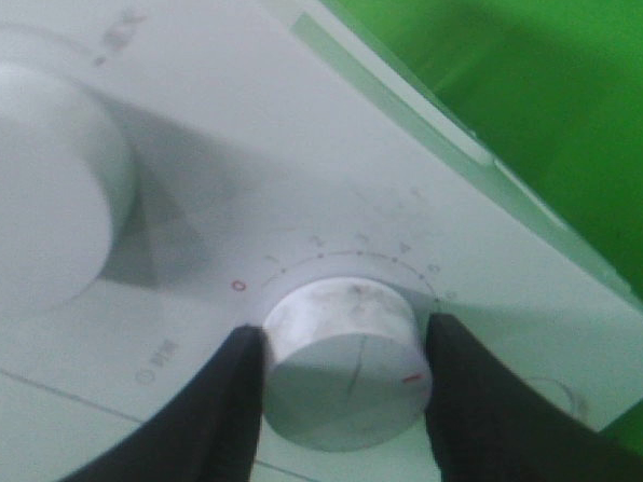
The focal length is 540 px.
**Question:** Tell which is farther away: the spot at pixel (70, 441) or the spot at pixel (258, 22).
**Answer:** The spot at pixel (70, 441)

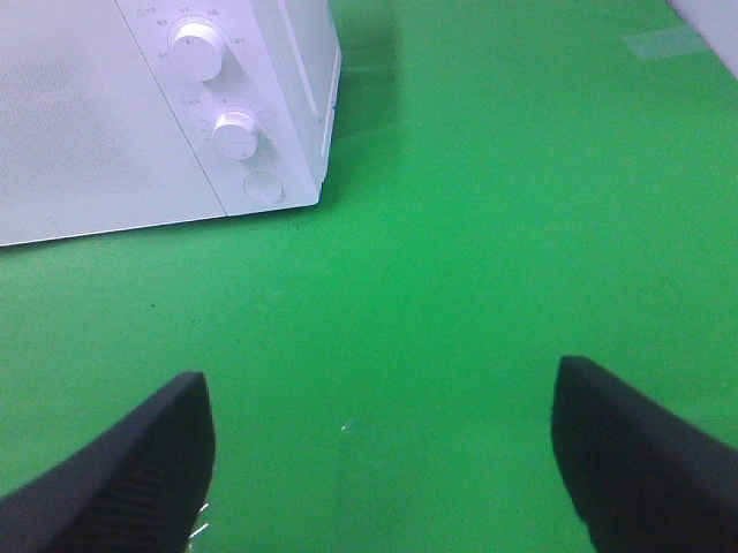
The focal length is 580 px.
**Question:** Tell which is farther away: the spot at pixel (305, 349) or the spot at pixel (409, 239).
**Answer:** The spot at pixel (409, 239)

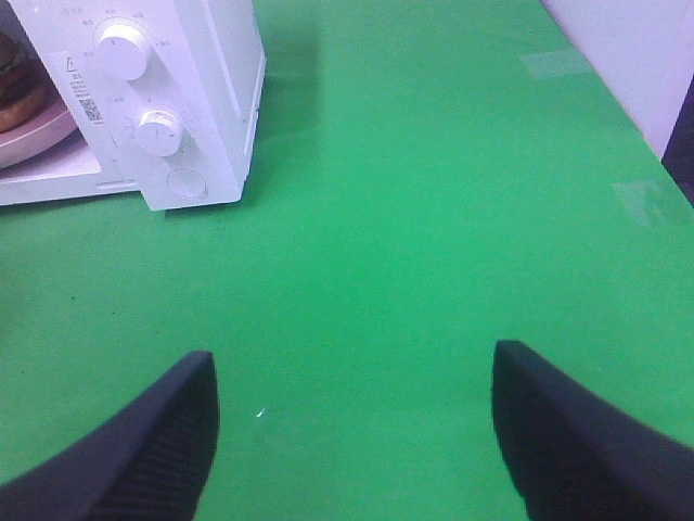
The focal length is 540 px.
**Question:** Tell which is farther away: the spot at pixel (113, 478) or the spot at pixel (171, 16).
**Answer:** The spot at pixel (171, 16)

